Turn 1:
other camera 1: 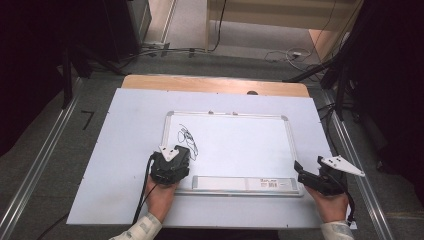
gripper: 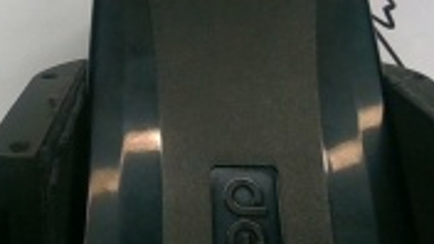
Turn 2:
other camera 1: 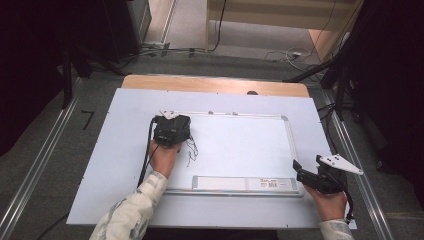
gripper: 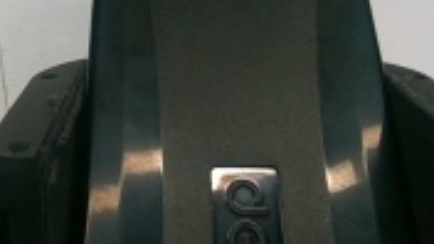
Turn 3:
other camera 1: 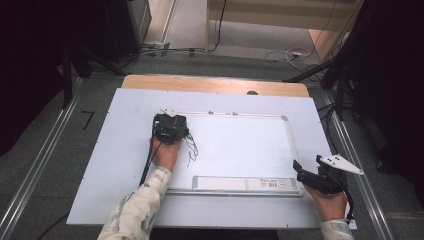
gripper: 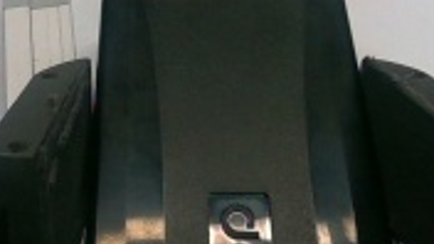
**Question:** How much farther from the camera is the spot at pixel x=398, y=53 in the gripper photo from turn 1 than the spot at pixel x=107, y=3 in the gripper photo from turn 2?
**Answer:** 4.4 cm.

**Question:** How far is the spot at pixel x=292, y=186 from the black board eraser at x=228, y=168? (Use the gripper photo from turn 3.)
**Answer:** ~1.0 cm.

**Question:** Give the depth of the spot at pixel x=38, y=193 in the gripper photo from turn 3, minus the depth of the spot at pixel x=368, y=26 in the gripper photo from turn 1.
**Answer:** -2.8 cm.

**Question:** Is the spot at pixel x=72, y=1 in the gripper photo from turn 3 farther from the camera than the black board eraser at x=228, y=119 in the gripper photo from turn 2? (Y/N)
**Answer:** Y.

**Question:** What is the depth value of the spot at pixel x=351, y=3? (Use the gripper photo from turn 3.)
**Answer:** ~14.7 cm.

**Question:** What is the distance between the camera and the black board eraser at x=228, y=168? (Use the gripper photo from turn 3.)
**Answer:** ~8.5 cm.

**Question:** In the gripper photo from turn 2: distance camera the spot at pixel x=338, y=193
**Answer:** ~8.3 cm.

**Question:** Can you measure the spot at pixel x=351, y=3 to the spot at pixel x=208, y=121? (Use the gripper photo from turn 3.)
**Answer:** ~7.7 cm.

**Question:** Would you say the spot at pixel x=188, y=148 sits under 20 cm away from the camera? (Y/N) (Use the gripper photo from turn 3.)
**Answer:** Y.

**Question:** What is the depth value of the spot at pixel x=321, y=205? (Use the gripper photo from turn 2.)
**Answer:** ~8.2 cm.

